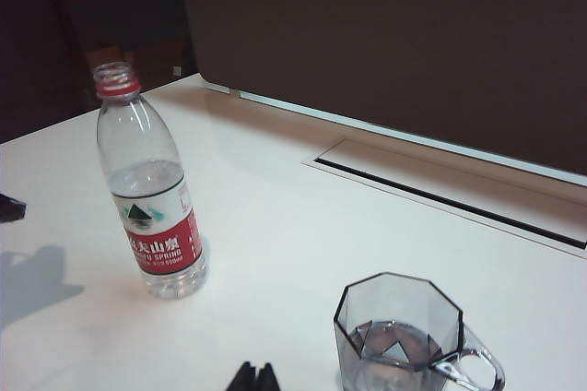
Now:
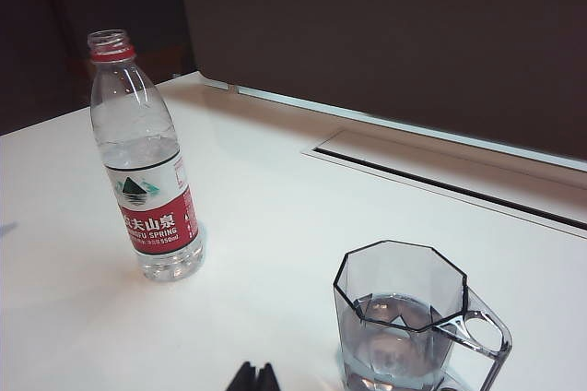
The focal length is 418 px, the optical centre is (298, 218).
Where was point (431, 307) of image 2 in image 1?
[429, 335]
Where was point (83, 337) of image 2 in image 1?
[91, 357]
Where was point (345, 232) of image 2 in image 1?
[345, 249]
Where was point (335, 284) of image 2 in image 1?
[336, 319]
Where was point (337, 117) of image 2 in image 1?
[338, 125]
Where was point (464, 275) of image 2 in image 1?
[461, 311]
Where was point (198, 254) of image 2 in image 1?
[202, 271]
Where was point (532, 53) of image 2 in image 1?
[531, 69]
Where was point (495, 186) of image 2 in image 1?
[493, 200]
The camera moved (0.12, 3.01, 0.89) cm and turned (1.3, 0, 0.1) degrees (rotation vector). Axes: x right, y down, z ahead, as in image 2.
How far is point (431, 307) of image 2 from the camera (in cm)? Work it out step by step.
Match in image 1: (429, 335)
Lens distortion: small
With the camera's turn undone = (429, 335) rotated by (-1.3, 0, -0.1) degrees = (430, 345)
Shift in y = 345 - 307 = 38 px
Pixels from centre = 345 - 218 = 127 px
Depth = (focal length * move down - pixels from centre * move ahead) / shift = (418 * 3.01 - 127 * 0.89) / 38 = (1258.18 - 113.03) / 38 = 1145.15 / 38 = 30.1 cm
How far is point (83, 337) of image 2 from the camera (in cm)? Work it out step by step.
Match in image 1: (91, 357)
Lens distortion: small
With the camera's turn undone = (91, 357) rotated by (-1.3, 0, -0.1) degrees = (90, 368)
Shift in y = 368 - 337 = 31 px
Pixels from centre = 368 - 218 = 150 px
Depth = (focal length * move down - pixels from centre * move ahead) / shift = (418 * 3.01 - 150 * 0.89) / 31 = (1258.18 - 133.5) / 31 = 1124.68 / 31 = 36.3 cm
